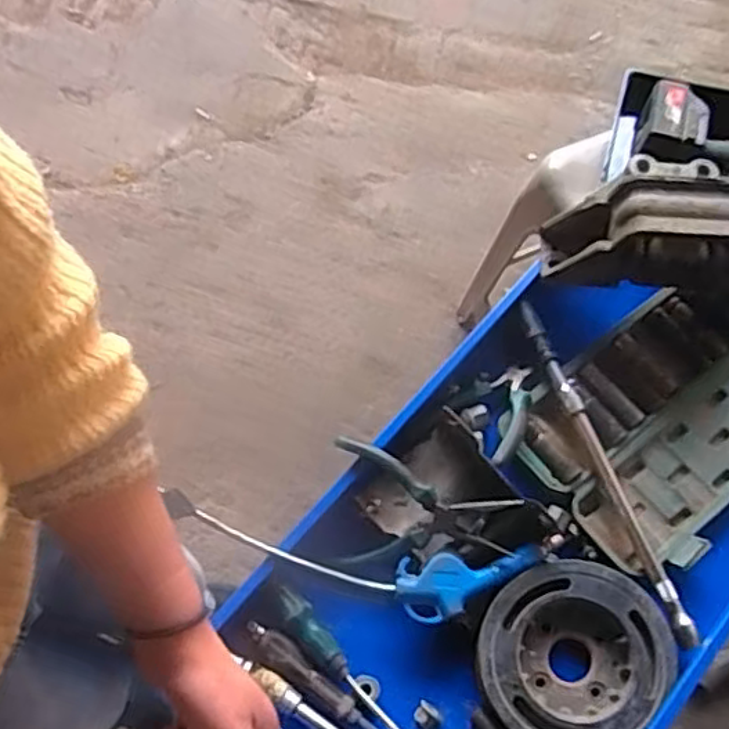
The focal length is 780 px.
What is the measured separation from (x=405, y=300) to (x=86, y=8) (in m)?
1.122

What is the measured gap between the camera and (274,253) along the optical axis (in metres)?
1.643

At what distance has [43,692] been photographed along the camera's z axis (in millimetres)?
833

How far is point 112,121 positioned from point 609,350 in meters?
1.412

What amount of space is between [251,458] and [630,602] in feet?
2.953

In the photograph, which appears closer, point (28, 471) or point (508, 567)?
point (28, 471)

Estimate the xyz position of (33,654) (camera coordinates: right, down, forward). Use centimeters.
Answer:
(-37.7, 33.4, 85.5)

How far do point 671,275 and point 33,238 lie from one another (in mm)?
610

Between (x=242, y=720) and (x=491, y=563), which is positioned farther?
(x=491, y=563)

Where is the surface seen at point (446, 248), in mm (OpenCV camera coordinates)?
(165, -223, 1635)

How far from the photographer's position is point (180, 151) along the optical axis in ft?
5.833

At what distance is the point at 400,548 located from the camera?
691 millimetres

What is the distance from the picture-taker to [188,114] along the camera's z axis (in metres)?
1.838

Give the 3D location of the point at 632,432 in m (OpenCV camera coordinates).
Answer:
(0.262, 0.070, 0.762)

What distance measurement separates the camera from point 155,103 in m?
1.859

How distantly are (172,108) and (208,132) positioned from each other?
4.48 inches

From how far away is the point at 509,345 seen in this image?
2.611 feet

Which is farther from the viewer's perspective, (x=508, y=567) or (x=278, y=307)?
(x=278, y=307)

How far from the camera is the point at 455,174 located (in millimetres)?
1762

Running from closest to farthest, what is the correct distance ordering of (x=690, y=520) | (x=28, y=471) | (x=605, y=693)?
(x=28, y=471) < (x=605, y=693) < (x=690, y=520)

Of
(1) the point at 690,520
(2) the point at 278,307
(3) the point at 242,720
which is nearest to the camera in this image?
(3) the point at 242,720

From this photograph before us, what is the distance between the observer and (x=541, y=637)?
2.207ft

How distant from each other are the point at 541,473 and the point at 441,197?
1090mm
